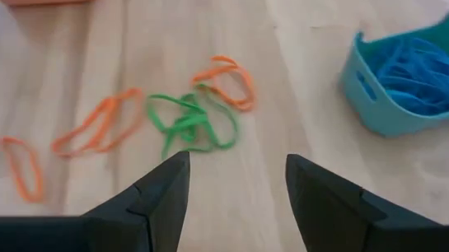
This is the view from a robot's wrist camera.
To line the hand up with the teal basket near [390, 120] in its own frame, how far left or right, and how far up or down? right 144 mm / down 29 mm
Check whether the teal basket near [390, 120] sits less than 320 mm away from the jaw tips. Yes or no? yes
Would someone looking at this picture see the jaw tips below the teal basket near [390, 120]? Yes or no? yes
